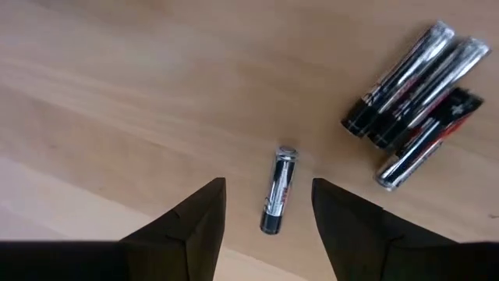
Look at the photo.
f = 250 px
To center the slim battery located at (x=461, y=102) on the tool axis, the gripper moves 6.1 centimeters right and 3.9 centimeters up.
The distance from the camera to the slim battery located at (x=461, y=102) is 8.4 centimeters.
